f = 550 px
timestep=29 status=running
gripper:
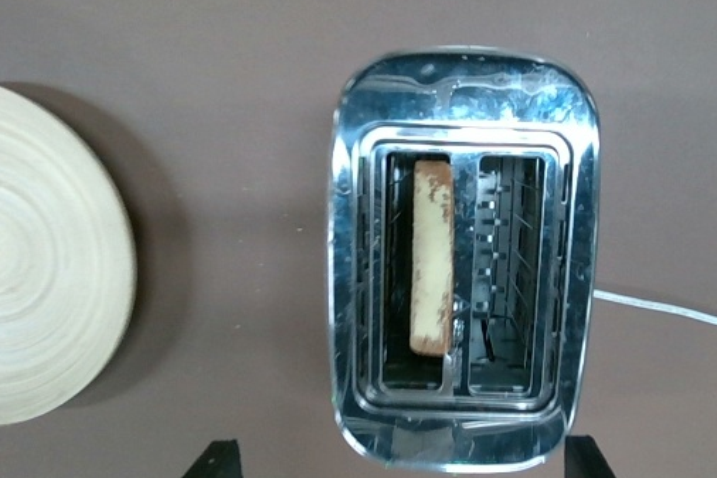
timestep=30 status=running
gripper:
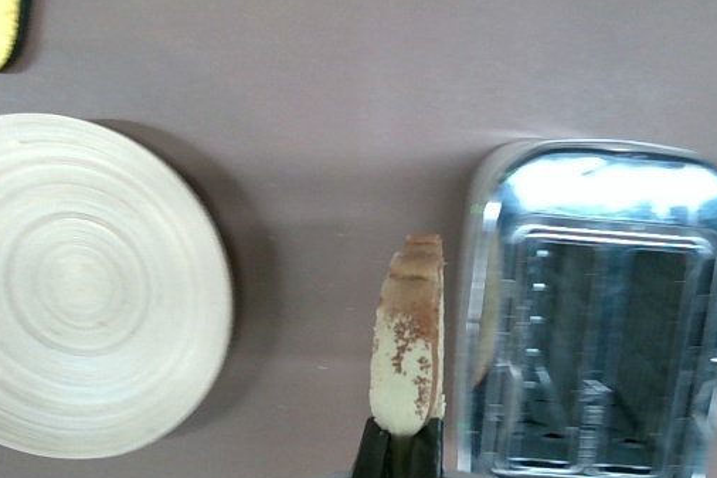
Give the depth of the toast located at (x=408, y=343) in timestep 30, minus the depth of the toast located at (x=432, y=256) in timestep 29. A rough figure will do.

-13 centimetres

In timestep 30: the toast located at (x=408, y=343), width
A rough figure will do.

2 centimetres

